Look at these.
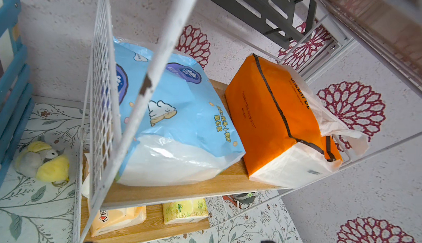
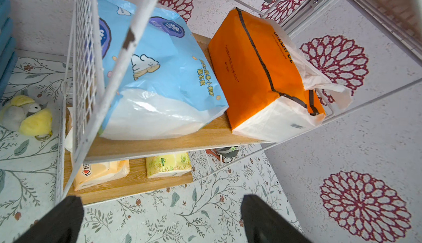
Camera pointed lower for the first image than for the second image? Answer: no
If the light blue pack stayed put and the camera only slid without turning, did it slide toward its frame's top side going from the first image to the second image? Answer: no
